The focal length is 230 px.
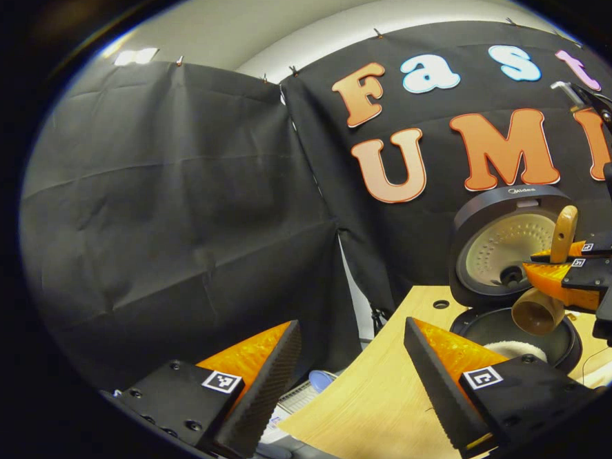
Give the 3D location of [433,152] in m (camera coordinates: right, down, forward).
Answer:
(0.442, -0.318, 0.646)

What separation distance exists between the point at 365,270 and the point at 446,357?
1049 mm

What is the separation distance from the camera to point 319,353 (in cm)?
97.7

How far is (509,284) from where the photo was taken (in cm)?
23.9

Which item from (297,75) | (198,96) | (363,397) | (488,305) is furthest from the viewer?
(297,75)

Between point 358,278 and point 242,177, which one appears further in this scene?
point 358,278

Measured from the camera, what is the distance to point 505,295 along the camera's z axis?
25.6 cm

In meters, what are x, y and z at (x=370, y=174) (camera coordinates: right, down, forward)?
(0.266, -0.269, 0.881)

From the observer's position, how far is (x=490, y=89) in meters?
0.397

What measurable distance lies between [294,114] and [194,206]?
792 millimetres

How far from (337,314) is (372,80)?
1299mm

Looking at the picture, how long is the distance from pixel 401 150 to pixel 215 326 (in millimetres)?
945

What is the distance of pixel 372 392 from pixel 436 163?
816 mm

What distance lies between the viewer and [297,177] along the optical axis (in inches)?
38.69

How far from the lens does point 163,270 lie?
1.645ft

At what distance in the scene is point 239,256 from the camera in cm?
69.5

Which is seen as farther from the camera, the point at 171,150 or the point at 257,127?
the point at 257,127

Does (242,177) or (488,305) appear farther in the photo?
(242,177)

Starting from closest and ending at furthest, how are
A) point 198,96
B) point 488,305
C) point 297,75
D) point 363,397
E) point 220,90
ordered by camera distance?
point 488,305
point 363,397
point 198,96
point 220,90
point 297,75

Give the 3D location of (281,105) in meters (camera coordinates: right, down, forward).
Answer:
(-0.169, -0.764, 1.028)

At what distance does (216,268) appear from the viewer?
2.045ft

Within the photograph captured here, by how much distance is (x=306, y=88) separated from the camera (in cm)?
98.4

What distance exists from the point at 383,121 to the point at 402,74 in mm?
269
